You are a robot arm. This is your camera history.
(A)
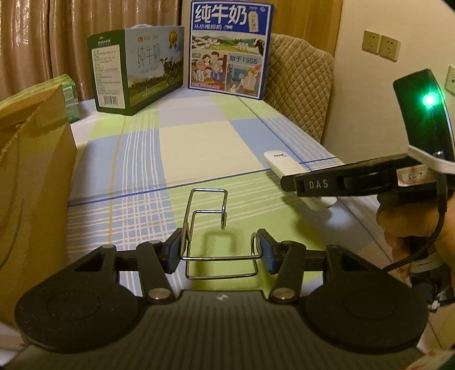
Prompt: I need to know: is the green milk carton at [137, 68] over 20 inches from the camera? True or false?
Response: false

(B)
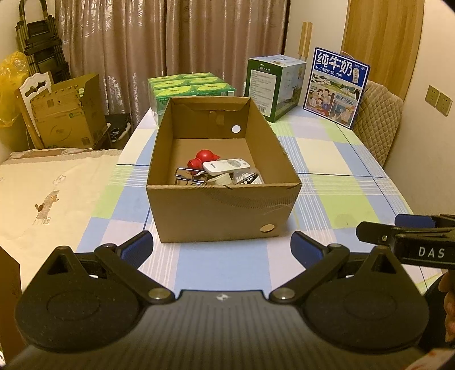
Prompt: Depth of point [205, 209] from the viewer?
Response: 11.4 inches

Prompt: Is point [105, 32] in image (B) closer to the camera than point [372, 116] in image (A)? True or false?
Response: false

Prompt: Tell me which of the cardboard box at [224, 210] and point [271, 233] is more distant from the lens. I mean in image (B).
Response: point [271, 233]

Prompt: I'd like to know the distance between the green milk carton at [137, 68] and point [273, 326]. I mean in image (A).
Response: 19.4 inches

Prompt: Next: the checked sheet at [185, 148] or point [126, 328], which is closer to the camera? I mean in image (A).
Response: point [126, 328]

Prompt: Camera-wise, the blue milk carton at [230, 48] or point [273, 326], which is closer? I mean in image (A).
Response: point [273, 326]

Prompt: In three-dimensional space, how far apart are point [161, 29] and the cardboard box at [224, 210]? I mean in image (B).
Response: 59.5 inches

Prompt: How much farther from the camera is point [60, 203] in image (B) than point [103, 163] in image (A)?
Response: 16.0 inches

